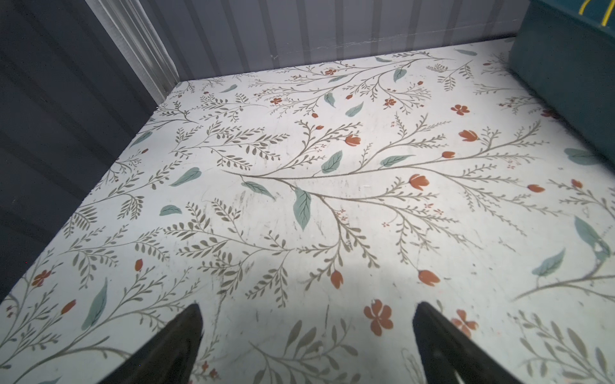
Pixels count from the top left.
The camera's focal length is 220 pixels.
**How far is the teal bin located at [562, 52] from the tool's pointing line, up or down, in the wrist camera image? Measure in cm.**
10.5 up

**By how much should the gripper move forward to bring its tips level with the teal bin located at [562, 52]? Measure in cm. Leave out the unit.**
15.0

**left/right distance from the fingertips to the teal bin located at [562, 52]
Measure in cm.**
22.0 right

